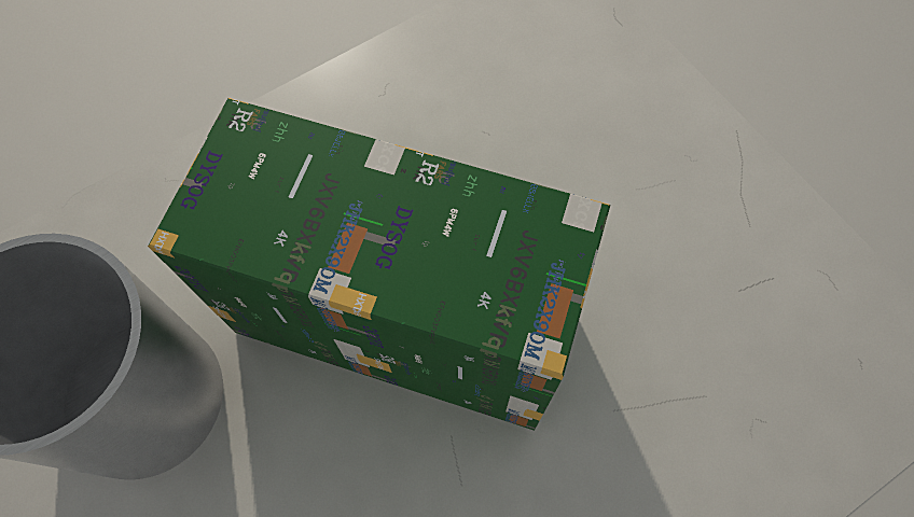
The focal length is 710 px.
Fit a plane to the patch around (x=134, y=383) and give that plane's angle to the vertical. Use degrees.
1

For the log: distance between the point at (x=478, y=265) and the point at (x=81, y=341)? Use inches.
8

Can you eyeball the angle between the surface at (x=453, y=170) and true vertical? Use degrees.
90

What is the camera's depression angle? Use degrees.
67

